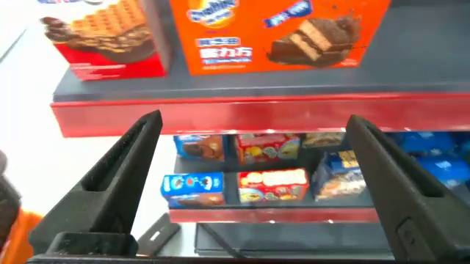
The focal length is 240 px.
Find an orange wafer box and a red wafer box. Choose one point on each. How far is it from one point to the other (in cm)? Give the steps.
Orange wafer box: at (275, 33), depth ≈ 21.2 cm
Red wafer box: at (103, 37), depth ≈ 21.3 cm
Offset across the image ≈ 15.3 cm
Depth offset = 21.3 − 21.2 = 0.1 cm
Straight-line distance = √(offset across the image² + depth offset²) = √(15.3² + 0.1²) = 15.3 cm
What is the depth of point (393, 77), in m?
0.233
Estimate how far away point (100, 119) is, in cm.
25.4
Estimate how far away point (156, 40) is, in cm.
22.6
